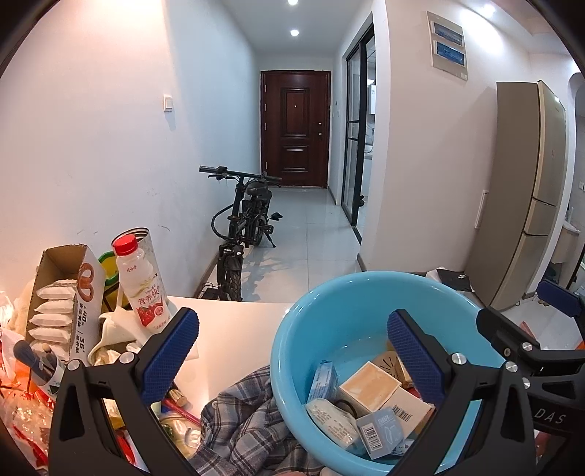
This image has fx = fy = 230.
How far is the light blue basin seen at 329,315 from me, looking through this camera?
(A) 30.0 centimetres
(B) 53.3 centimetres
(A) 30.0 centimetres
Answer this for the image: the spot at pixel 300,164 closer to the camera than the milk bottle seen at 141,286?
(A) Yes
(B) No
(B) No
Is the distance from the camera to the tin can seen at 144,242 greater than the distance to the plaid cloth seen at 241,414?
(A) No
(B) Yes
(B) Yes
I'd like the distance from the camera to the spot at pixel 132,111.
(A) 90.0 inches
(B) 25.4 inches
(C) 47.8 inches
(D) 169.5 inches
(B) 25.4 inches
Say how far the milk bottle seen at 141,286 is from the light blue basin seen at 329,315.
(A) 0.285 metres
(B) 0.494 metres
(A) 0.285 metres
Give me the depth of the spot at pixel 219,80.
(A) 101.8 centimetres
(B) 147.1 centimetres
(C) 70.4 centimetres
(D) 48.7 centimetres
(B) 147.1 centimetres
